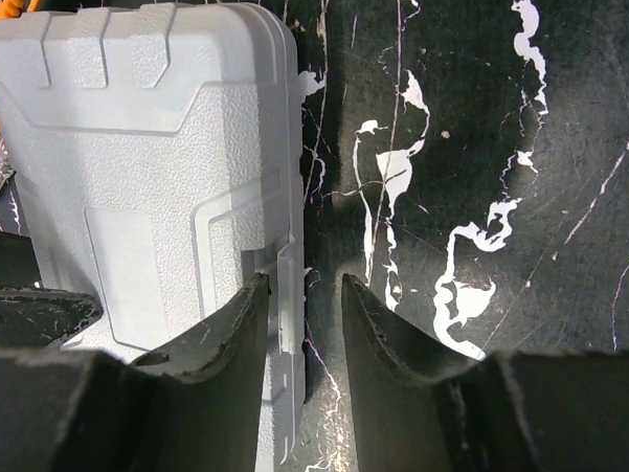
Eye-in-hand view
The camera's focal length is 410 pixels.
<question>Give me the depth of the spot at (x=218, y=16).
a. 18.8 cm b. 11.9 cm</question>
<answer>b</answer>
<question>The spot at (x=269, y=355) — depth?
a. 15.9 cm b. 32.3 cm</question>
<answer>a</answer>
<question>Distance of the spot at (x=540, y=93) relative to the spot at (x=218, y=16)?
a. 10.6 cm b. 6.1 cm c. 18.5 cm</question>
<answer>a</answer>
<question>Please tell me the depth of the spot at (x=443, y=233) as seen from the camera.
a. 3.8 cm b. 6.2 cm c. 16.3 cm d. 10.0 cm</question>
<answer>c</answer>
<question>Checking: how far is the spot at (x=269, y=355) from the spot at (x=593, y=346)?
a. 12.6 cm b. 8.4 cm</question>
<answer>a</answer>
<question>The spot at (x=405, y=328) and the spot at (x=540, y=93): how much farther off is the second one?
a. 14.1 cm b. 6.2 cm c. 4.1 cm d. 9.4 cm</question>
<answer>c</answer>
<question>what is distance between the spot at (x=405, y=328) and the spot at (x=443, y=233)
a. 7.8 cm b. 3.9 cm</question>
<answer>a</answer>
